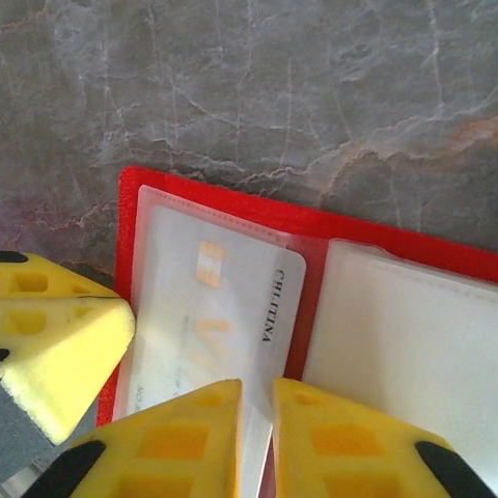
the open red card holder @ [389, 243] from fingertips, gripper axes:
27 millimeters to the right, 36 millimeters up and 7 millimeters forward.
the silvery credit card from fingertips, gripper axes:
12 millimeters to the left, 10 millimeters up and 19 millimeters forward.
